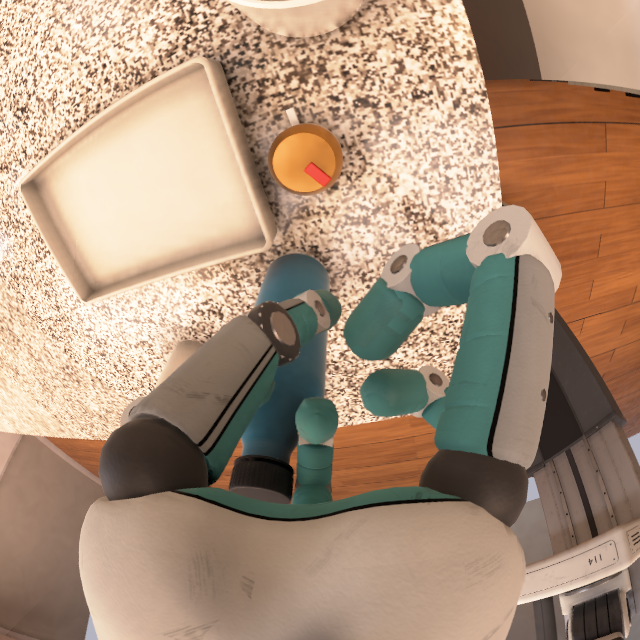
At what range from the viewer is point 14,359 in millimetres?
425

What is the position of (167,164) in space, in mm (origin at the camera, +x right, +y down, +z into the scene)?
(-126, -129, 219)

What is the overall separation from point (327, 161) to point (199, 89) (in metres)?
0.118

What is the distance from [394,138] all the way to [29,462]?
5.299 metres

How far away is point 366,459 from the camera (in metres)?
2.451

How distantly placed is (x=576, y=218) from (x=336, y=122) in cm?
149.4

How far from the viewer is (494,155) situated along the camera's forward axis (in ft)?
0.673

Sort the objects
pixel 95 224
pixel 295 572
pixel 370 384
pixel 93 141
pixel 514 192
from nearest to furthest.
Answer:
pixel 295 572 → pixel 370 384 → pixel 93 141 → pixel 95 224 → pixel 514 192

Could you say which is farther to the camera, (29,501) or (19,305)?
(29,501)

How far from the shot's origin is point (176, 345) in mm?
351

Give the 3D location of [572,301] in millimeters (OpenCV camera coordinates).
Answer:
(1395, -102, 1356)

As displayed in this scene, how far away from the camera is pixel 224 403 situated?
0.177 feet

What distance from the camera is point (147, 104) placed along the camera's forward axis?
0.604 feet

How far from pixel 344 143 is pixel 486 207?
132 mm

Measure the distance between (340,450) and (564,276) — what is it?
198.5 cm

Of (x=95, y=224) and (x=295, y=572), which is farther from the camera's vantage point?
(x=95, y=224)

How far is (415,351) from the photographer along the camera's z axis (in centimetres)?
34.5

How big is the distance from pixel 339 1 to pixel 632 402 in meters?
3.852

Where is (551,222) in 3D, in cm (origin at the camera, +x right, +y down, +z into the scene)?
(103.7, -43.7, 110.5)

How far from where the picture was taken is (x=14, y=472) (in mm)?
2463

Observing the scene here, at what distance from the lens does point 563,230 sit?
1.118 m

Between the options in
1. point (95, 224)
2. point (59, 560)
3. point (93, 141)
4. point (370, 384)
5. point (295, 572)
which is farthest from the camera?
point (59, 560)

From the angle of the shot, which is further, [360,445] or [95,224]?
[360,445]
